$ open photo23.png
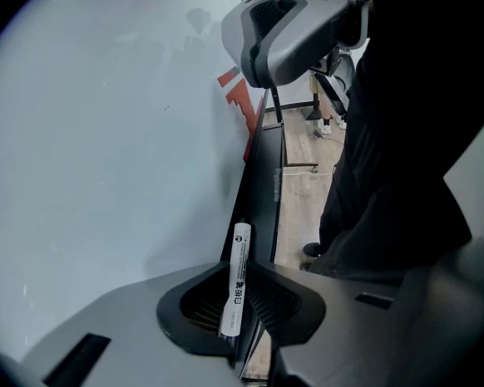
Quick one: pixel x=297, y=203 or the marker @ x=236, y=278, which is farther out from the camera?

pixel x=297, y=203

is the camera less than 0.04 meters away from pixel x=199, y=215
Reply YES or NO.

NO.

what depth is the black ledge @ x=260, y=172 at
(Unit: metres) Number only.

0.171

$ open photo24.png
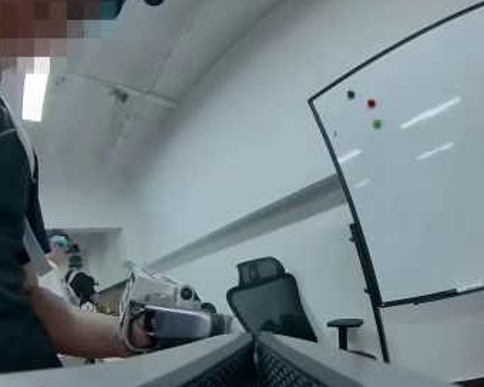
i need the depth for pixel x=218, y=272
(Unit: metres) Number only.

1.931

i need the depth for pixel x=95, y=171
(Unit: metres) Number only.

3.079

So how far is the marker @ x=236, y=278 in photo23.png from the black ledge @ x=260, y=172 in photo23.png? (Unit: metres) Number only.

0.132

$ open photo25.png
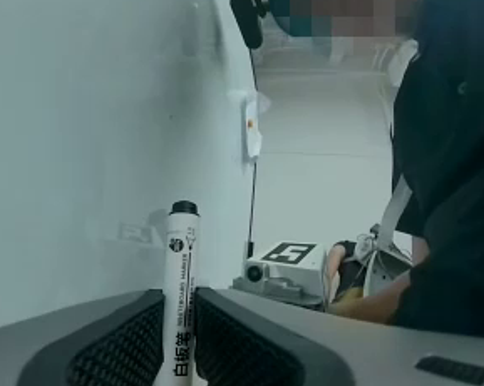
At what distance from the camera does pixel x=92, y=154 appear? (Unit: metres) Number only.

0.113

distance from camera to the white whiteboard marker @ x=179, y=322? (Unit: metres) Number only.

0.107

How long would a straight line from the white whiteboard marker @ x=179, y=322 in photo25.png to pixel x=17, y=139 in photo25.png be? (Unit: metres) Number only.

0.104

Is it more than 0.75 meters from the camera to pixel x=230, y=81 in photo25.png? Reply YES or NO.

NO.

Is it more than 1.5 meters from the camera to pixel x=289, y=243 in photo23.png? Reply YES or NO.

NO.

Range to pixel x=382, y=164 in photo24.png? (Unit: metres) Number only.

0.679

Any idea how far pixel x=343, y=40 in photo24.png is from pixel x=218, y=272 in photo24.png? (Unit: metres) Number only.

2.091

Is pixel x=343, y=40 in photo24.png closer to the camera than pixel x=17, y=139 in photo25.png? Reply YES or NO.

NO.

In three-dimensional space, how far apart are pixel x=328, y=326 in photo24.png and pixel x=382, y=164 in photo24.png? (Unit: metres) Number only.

1.018

